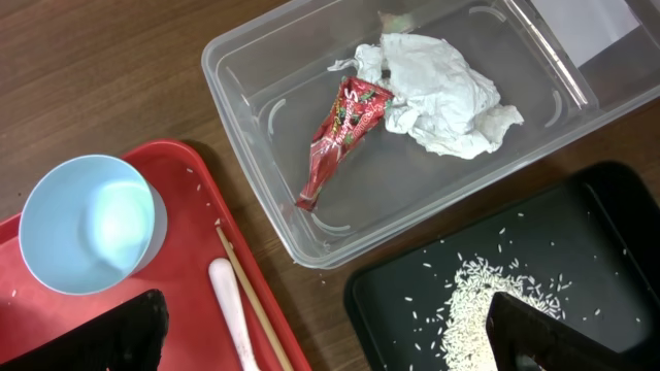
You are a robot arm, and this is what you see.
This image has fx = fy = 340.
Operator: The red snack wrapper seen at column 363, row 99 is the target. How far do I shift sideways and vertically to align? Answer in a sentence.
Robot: Correction is 33 mm right and 13 mm up.
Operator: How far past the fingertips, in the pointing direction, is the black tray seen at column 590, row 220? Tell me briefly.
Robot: Looks like 199 mm.
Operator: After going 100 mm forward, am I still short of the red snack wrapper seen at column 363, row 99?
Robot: Yes.
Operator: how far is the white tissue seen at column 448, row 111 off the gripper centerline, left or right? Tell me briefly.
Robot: 98 mm right, roughly.
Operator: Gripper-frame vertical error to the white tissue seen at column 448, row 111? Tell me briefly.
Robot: 12 mm up in the tool frame.
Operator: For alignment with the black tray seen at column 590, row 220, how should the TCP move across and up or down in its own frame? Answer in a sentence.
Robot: The alignment correction needed for the black tray seen at column 590, row 220 in the end effector's frame is 246 mm right and 88 mm down.
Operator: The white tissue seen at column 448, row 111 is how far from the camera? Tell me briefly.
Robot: Maybe 274 mm.
